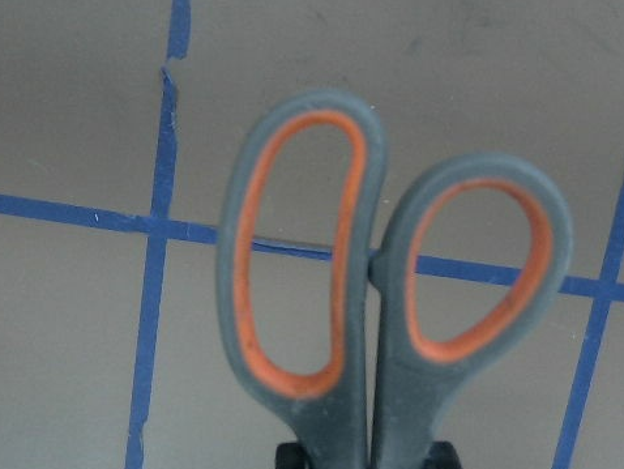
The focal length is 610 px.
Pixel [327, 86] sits 30.4 centimetres from the camera.
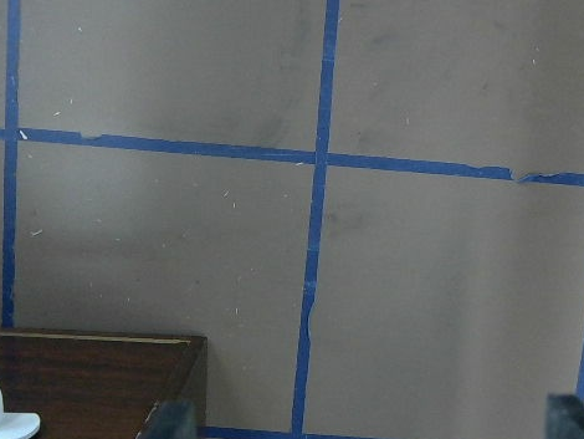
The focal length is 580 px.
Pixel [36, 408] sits 35.9 centimetres from the camera.
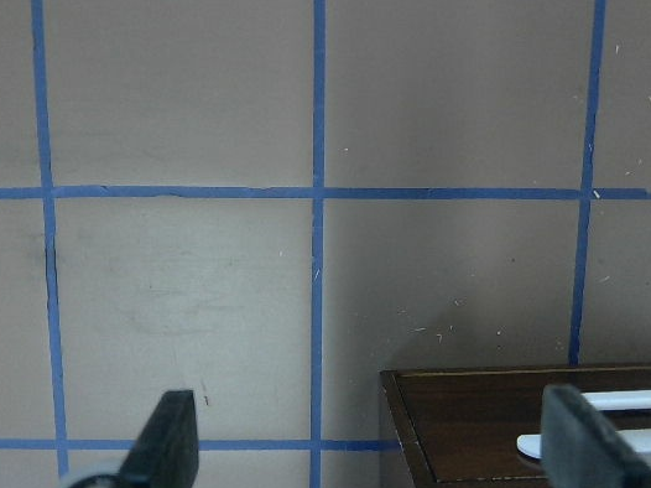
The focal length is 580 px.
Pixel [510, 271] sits 52.4 centimetres from the camera.
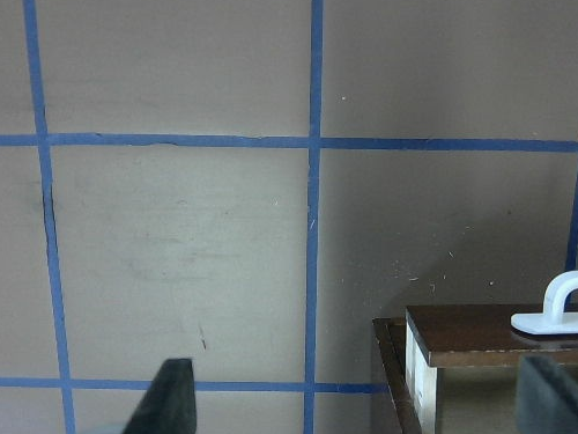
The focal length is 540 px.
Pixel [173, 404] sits 12.5 centimetres from the camera.
